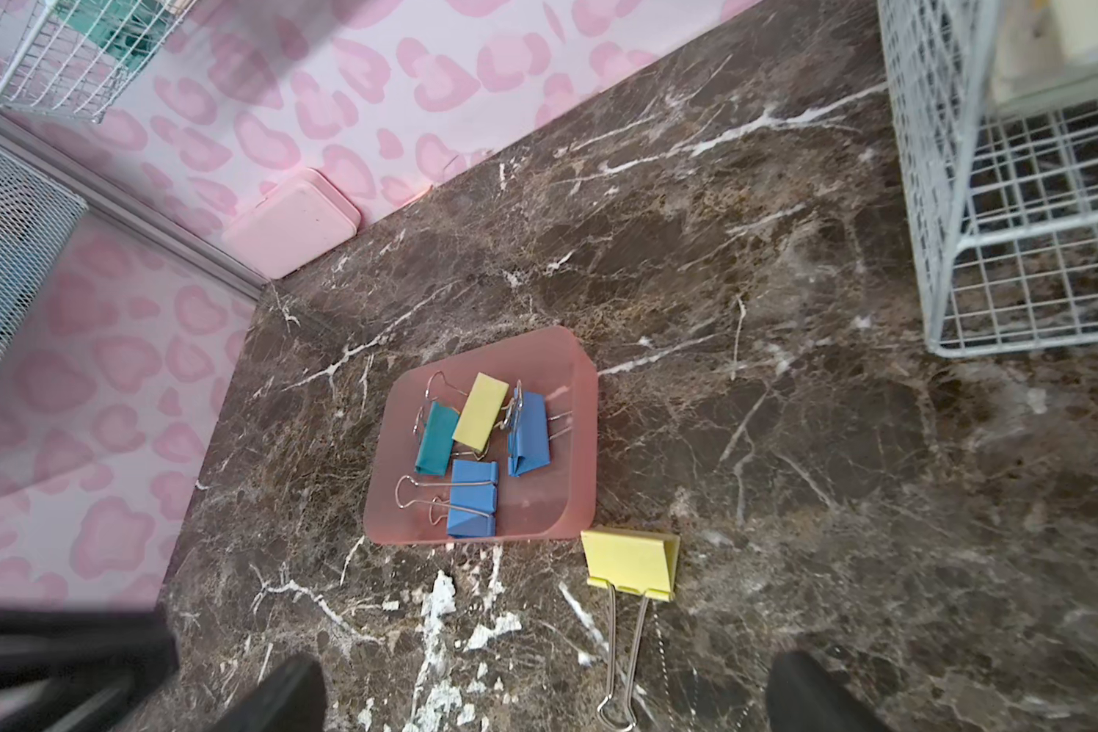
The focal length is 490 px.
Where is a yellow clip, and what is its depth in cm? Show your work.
Position in the image: (488, 390)
Edge pixels: (466, 445), (494, 379)
Size in the image = √((494 − 466)² + (445 − 379)²) = 72 px
Real size ≈ 5.0 cm
Distance = focal length × real size ÷ size in the image = 490 × 5.0 ÷ 72 = 34.0 cm
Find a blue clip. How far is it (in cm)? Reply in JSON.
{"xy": [473, 476], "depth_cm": 35.3}
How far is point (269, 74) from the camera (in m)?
0.512
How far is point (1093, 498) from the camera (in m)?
0.193
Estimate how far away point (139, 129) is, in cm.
57.8
